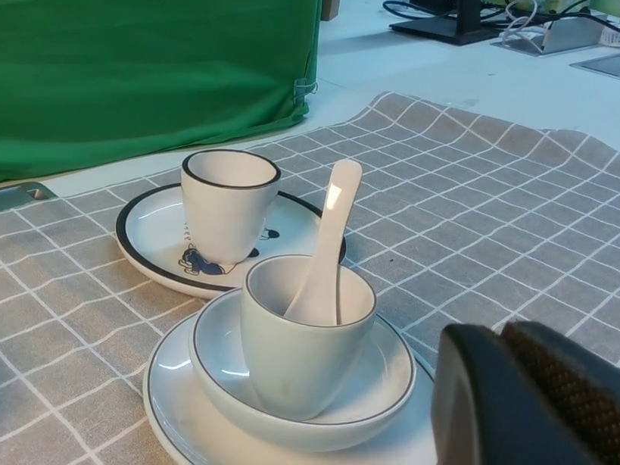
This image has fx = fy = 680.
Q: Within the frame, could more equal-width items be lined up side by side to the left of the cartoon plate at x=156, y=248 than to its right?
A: no
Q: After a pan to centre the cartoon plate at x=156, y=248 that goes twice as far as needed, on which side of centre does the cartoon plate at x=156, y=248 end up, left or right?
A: right
